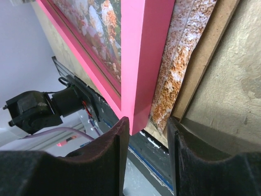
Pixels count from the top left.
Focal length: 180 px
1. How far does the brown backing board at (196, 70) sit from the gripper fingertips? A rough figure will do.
~0.06 meters.
